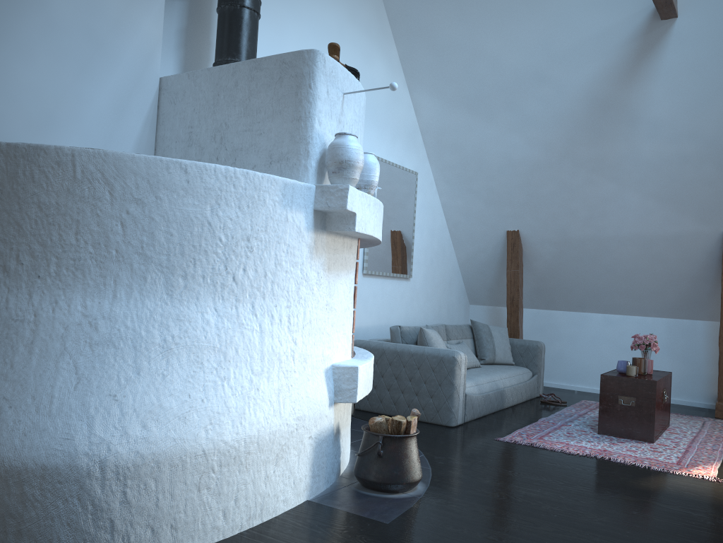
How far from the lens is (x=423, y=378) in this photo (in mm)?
5189

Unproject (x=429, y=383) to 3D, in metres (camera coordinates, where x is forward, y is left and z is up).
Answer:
(5.15, -0.56, -0.92)

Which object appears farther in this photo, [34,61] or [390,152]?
[390,152]

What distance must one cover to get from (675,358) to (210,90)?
234 inches

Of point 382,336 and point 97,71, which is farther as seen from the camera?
point 382,336

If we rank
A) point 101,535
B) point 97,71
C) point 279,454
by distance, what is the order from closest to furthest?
point 101,535, point 279,454, point 97,71

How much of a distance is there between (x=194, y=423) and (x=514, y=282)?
18.1ft

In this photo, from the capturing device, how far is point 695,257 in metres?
6.50

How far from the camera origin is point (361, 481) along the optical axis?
3.37 m

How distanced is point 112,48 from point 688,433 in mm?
5317

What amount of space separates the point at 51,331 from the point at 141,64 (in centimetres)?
195

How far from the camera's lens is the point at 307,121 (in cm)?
326

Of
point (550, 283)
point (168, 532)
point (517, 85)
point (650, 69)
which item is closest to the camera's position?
point (168, 532)

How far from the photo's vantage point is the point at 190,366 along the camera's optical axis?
263 centimetres

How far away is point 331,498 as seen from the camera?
10.5 feet

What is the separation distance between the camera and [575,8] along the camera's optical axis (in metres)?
5.56

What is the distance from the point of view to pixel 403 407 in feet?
17.3

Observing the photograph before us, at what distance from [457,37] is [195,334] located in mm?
4679

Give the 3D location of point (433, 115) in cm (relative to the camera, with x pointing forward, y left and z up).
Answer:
(690, -79, 172)

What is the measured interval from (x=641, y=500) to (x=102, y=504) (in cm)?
280

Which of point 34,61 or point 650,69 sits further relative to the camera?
point 650,69

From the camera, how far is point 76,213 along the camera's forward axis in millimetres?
2611

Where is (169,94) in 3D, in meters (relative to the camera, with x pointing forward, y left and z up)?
(3.83, 1.18, 1.08)
